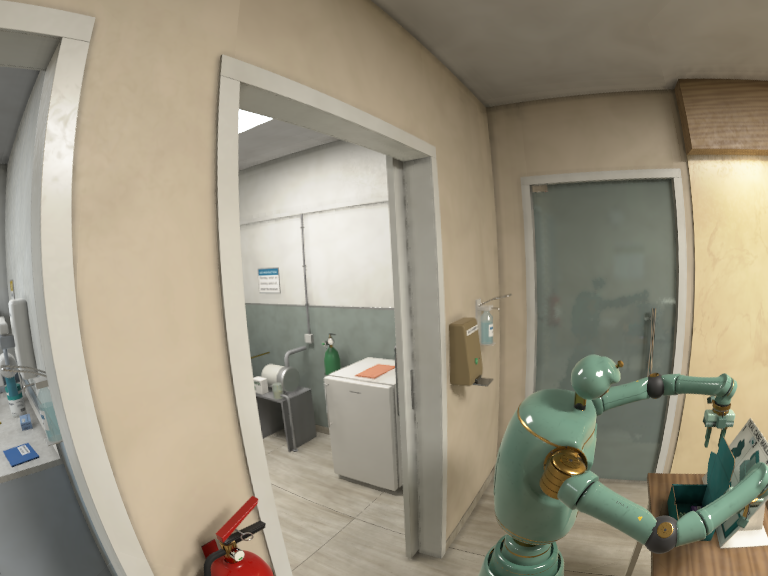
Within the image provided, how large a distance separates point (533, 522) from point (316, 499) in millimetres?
1960

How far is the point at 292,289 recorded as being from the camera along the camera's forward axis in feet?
11.851

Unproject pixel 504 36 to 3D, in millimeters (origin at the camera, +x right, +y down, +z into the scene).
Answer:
(565, -1179, 1509)

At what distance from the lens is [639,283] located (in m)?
2.130

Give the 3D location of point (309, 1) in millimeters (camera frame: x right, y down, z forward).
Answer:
(-226, -870, 950)

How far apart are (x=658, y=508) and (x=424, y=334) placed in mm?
1223

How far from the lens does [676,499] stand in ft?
3.104

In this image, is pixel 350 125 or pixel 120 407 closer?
pixel 120 407

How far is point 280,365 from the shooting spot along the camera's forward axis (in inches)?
150.39

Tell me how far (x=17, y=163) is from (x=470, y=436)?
3.132 meters

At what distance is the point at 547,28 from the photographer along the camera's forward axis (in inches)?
54.90

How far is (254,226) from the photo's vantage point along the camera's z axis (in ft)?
12.534

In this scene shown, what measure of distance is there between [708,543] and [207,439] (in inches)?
56.30

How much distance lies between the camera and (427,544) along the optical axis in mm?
1851

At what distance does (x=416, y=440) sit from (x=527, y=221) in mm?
1553

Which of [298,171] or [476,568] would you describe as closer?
[476,568]

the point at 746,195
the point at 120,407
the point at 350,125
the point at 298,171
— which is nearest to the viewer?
the point at 120,407

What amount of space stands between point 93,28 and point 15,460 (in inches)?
71.09

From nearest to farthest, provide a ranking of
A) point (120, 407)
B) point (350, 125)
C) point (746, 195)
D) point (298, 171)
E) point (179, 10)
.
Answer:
1. point (120, 407)
2. point (179, 10)
3. point (350, 125)
4. point (746, 195)
5. point (298, 171)

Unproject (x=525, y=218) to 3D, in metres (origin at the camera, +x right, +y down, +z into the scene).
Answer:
(0.935, -0.459, 2.440)

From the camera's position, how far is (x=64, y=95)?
1.431ft

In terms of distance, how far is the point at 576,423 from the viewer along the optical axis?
37.30 inches

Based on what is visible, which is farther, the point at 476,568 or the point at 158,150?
the point at 476,568
